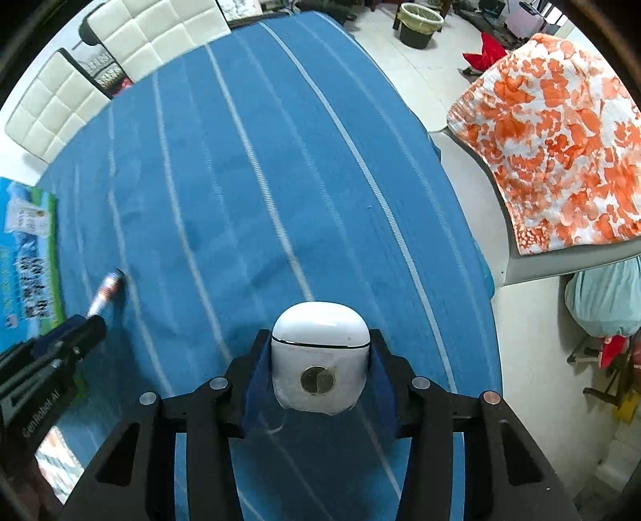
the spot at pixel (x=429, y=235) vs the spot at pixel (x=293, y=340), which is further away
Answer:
The more distant is the spot at pixel (x=429, y=235).
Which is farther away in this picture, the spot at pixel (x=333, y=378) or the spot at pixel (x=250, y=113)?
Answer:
It would be the spot at pixel (x=250, y=113).
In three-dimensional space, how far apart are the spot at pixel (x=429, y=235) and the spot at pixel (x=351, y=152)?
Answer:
They're about 7.9 centimeters apart.
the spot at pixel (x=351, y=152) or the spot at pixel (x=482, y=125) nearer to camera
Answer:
The spot at pixel (x=351, y=152).
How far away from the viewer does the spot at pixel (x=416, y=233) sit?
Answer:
Looks like 15.6 centimeters.
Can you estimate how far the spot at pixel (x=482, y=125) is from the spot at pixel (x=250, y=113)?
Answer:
Estimated: 48.7 centimeters.
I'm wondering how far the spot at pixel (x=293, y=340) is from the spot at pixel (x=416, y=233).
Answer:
Around 11.0 centimeters.
